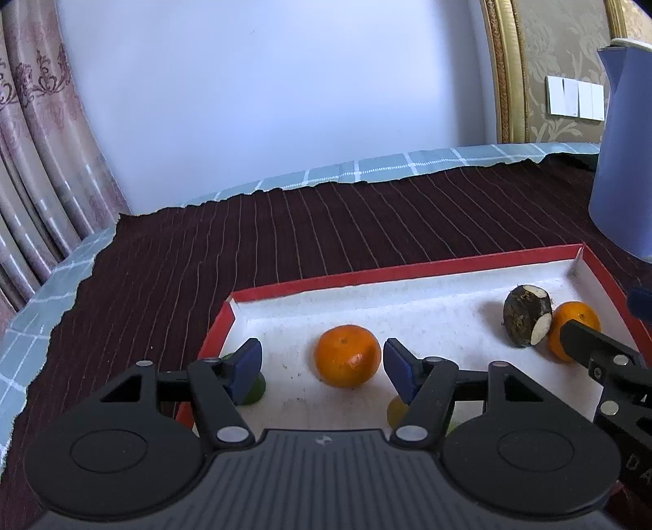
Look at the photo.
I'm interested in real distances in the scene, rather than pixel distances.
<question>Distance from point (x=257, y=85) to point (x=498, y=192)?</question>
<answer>63.2 cm.</answer>
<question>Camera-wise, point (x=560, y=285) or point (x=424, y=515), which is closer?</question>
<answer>Point (x=424, y=515).</answer>
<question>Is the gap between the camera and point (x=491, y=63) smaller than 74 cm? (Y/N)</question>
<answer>Y.</answer>
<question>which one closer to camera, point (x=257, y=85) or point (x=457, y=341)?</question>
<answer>Point (x=457, y=341).</answer>
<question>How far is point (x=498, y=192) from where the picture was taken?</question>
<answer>34.0 cm.</answer>
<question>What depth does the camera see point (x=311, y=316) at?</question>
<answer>25.1 cm.</answer>
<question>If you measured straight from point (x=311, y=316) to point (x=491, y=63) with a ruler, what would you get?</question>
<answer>62.0 cm.</answer>
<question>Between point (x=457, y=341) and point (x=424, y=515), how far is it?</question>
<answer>18.2 cm.</answer>
